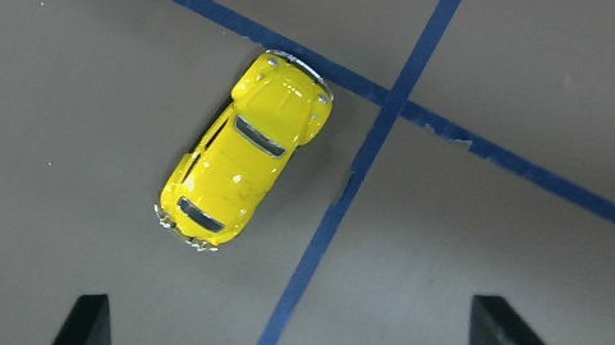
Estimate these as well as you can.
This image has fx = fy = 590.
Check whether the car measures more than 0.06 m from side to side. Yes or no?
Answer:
No
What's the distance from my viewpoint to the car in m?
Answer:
Around 0.265 m
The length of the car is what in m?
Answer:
Around 0.103 m
